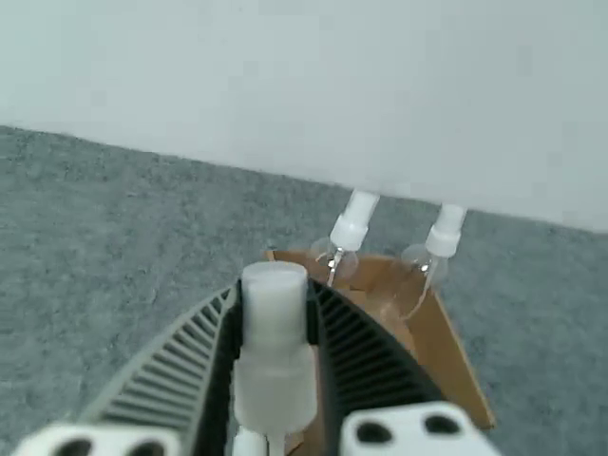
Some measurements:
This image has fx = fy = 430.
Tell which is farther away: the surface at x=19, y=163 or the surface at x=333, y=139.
the surface at x=333, y=139
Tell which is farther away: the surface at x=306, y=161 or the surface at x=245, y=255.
the surface at x=306, y=161
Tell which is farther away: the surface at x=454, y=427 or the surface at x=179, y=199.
the surface at x=179, y=199
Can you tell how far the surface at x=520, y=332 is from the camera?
42.1 cm
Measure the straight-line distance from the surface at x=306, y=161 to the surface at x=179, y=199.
15.9 cm
